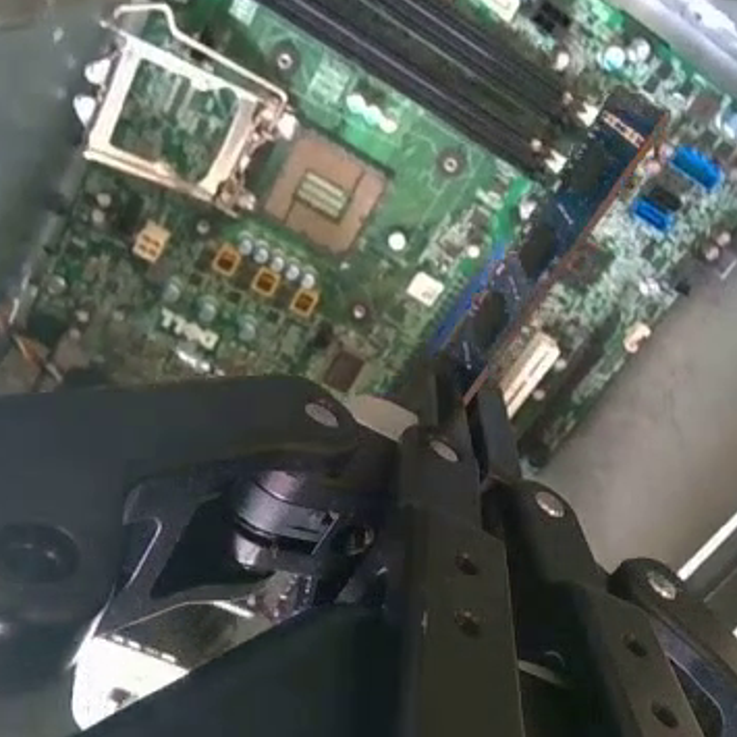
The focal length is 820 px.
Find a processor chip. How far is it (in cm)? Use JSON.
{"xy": [326, 192], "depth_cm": 33.6}
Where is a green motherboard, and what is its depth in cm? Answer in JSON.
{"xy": [326, 275], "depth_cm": 35.5}
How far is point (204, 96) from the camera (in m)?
0.315
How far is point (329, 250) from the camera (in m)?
0.348
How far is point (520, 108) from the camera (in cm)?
31.8
